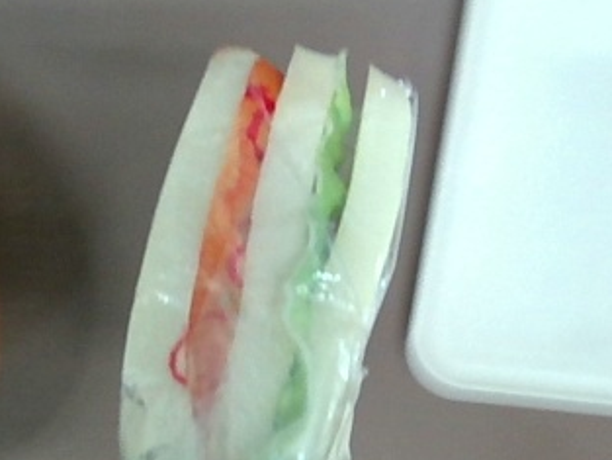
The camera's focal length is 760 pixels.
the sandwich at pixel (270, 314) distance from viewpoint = 13.4 cm
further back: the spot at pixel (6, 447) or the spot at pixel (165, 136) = the spot at pixel (6, 447)
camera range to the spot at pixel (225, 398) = 12.7 cm
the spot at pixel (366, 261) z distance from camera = 14.3 cm
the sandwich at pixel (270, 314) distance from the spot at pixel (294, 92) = 4.9 cm
